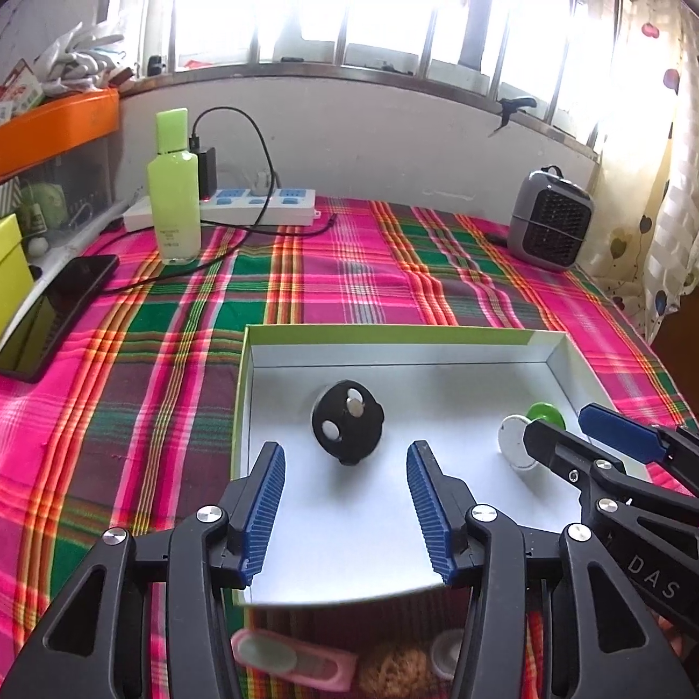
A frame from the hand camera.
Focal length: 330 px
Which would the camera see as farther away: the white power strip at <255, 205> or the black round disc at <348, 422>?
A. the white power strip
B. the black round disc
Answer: A
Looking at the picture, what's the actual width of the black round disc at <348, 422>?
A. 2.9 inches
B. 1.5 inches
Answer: B
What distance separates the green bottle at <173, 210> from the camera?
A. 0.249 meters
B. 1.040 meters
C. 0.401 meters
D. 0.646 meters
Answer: A
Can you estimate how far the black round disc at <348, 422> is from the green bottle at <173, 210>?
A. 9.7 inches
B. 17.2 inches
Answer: A
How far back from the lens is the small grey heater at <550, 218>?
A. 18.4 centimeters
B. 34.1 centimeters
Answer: B
